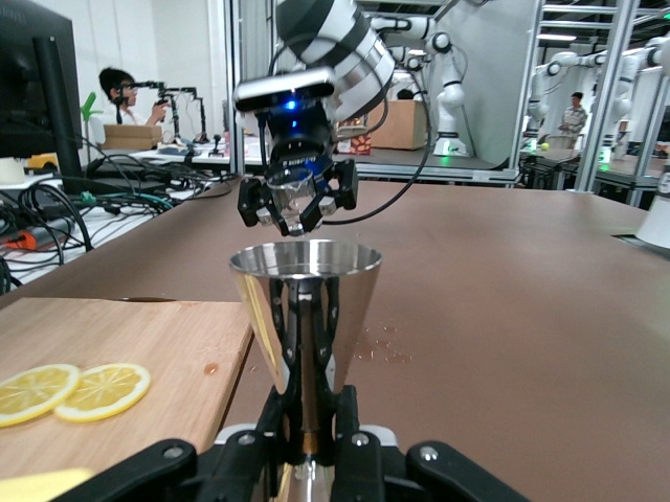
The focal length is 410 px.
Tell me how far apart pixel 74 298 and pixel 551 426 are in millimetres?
488

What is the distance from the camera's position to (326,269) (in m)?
0.138

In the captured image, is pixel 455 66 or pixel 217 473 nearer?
pixel 217 473

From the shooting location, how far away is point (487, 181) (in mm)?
2058

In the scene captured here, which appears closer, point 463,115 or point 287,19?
point 287,19

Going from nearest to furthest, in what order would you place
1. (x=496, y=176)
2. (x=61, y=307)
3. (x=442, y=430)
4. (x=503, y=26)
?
1. (x=442, y=430)
2. (x=61, y=307)
3. (x=496, y=176)
4. (x=503, y=26)

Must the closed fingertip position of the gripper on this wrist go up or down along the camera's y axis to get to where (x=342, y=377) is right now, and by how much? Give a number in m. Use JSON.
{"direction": "up", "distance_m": 0.026}

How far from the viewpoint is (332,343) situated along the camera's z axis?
0.111 m

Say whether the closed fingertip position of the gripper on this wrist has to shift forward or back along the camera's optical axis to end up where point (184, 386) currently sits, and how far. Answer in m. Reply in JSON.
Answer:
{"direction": "forward", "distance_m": 0.125}

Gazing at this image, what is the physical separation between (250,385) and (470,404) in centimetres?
17.3

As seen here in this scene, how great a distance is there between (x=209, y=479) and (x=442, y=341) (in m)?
0.337

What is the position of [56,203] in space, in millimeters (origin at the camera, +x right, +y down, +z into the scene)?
(-476, -88, 677)

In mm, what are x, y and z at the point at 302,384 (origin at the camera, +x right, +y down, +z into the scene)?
(-10, 37, 115)

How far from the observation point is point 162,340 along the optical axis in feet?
1.135

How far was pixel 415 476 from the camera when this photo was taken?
10.6 centimetres

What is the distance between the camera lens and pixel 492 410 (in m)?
0.306

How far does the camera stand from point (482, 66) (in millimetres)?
2530

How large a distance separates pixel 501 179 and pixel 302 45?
1840 mm

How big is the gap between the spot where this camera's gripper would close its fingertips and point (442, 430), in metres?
0.158

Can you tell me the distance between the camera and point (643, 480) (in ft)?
0.818

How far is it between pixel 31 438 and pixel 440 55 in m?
2.913

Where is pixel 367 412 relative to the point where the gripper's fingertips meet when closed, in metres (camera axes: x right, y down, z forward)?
(0.032, 0.054, 0.135)

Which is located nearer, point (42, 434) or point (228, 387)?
point (42, 434)

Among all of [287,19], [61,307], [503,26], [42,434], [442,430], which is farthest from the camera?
[503,26]

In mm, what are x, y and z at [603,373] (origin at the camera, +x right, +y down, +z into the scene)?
(235, 105, 357)

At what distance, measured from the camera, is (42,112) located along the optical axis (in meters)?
0.865

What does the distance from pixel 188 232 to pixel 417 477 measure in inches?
27.48
